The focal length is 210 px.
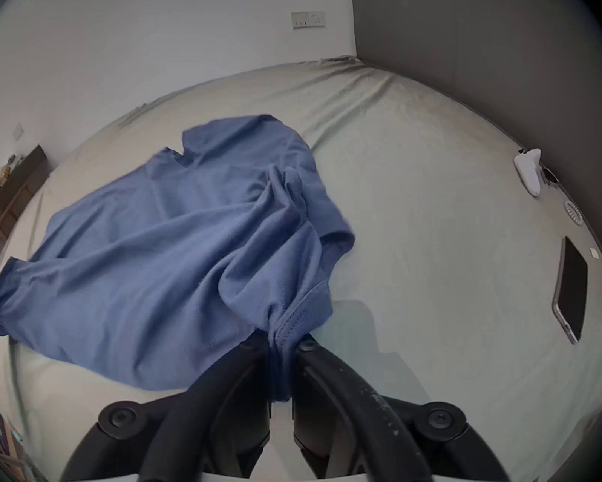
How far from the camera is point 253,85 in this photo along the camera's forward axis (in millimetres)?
603

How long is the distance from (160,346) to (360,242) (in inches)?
7.65

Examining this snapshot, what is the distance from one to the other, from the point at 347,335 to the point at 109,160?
2.337 ft

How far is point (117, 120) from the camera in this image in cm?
80.1

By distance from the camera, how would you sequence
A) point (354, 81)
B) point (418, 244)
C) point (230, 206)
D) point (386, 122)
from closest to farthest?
point (418, 244)
point (230, 206)
point (386, 122)
point (354, 81)

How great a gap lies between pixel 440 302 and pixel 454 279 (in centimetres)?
2.9

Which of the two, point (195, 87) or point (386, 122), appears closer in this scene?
point (386, 122)

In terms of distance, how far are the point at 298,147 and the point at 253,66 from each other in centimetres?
102.9

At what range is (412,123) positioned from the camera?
335 mm

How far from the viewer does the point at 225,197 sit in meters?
0.226

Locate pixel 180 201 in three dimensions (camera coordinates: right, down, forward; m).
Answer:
(-0.148, -0.049, 0.233)

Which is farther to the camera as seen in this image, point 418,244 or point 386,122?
point 386,122

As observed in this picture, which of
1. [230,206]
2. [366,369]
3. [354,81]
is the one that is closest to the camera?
[366,369]

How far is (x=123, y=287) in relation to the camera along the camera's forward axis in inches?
6.35

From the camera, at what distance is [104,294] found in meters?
0.157

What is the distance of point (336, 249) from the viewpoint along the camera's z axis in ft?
0.618

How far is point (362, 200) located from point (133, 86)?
1390mm

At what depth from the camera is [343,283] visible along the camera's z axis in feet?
0.559

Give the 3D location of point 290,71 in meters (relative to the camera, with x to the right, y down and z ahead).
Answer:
(-0.031, -0.707, 0.711)

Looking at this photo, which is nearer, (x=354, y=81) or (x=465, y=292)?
(x=465, y=292)

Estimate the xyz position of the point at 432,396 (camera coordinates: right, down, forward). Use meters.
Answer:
(0.097, 0.111, 0.108)

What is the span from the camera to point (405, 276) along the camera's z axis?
0.549ft
